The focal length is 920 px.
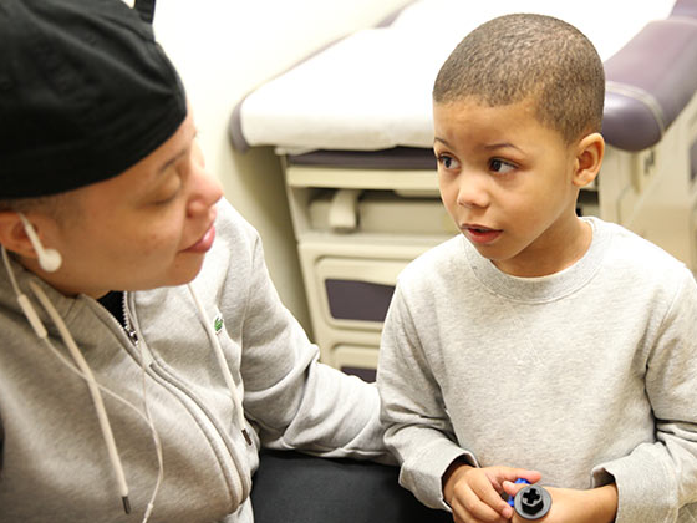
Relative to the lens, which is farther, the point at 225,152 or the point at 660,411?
the point at 225,152

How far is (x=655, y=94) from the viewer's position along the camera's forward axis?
1.38 m

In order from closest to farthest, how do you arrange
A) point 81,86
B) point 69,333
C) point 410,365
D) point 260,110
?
point 81,86 → point 69,333 → point 410,365 → point 260,110

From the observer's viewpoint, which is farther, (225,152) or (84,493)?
(225,152)

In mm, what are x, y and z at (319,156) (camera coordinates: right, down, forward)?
(-51, -185, 1616)

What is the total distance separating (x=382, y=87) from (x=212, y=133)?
310mm

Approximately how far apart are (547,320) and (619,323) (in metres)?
0.07

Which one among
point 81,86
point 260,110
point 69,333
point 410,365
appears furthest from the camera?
point 260,110

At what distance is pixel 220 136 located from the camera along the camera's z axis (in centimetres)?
164

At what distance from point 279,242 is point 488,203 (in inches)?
40.2

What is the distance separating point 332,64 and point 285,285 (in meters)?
0.45

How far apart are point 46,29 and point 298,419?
2.01ft

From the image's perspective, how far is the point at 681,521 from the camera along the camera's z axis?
962 millimetres

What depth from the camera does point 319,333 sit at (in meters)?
1.79

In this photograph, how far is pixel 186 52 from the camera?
5.08 ft

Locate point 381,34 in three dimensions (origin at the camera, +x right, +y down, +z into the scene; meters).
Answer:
(0.07, -0.47, 1.91)

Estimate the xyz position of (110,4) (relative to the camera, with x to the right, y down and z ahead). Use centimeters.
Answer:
(-20, -21, 77)

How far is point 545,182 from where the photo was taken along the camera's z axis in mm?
854

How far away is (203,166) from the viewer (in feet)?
2.77

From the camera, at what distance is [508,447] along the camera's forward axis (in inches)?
36.9

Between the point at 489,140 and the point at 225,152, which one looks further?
the point at 225,152

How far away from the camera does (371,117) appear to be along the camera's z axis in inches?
58.7

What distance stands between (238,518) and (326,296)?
75 cm
